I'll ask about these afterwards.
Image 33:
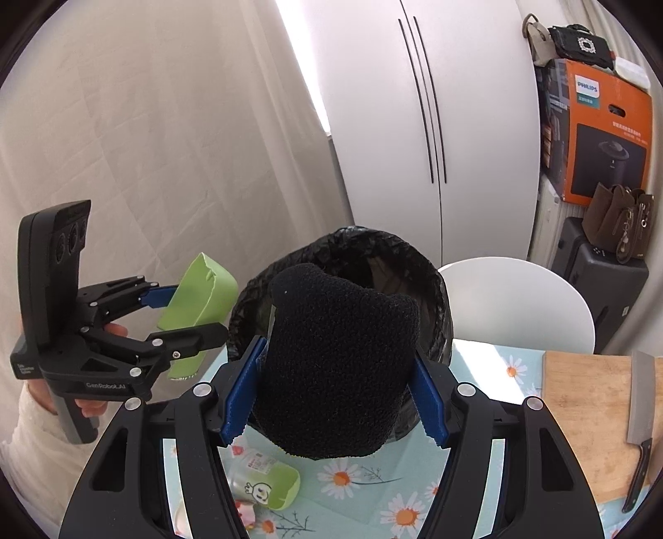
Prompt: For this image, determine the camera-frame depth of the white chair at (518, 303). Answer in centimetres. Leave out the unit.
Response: 36.8

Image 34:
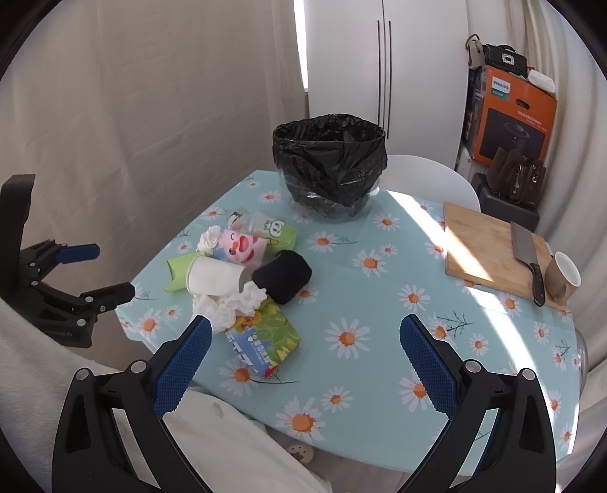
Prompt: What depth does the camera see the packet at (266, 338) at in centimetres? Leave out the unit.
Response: 28.2

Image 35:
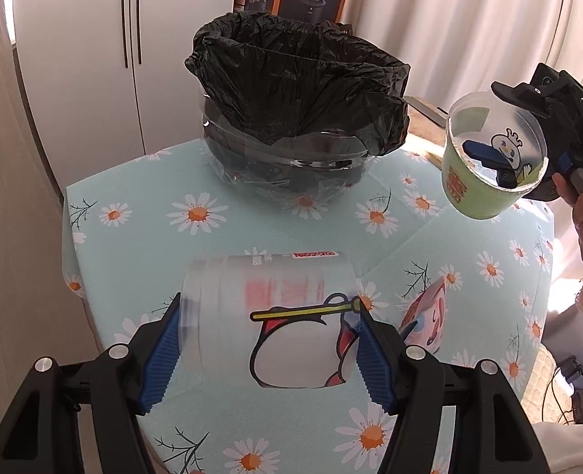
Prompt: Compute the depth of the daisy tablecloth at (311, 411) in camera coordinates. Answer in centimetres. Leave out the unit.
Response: 19.4

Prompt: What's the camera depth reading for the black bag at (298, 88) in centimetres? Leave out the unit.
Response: 19.7

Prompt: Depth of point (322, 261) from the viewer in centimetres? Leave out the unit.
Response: 10.8

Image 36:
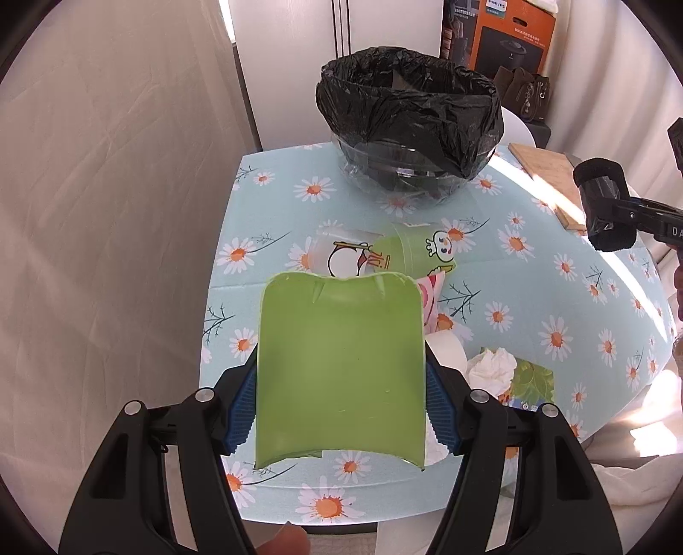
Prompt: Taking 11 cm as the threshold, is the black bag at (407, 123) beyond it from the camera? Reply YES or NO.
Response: YES

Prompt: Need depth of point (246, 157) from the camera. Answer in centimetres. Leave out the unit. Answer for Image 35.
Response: 26.3

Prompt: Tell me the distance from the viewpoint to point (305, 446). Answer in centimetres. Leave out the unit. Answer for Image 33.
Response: 8.2

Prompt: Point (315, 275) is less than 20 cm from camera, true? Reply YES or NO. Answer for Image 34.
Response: NO

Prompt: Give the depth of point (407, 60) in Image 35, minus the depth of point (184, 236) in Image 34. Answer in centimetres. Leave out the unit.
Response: 42.7

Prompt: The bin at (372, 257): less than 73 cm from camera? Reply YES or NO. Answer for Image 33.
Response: YES

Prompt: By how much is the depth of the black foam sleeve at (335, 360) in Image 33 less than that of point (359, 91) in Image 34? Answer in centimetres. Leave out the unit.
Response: 105.5

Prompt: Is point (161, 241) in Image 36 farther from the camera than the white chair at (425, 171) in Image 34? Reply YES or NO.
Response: NO

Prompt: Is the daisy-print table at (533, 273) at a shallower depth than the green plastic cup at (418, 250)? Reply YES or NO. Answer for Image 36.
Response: NO

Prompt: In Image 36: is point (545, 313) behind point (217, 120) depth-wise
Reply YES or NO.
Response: NO

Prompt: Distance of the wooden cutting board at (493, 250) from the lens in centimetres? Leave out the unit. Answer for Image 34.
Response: 38.1

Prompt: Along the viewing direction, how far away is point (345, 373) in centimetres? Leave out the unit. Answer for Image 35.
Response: 10.4

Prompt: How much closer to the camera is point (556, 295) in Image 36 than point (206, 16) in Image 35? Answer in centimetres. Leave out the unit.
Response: 62.7

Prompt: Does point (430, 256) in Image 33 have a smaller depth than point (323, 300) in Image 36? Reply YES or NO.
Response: NO

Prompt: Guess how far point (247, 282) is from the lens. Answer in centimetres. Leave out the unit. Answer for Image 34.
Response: 32.7

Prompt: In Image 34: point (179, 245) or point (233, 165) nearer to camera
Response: point (179, 245)

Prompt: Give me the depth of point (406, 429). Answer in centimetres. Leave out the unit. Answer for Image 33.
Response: 19.5

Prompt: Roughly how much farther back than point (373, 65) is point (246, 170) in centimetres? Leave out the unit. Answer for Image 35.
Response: 9.9

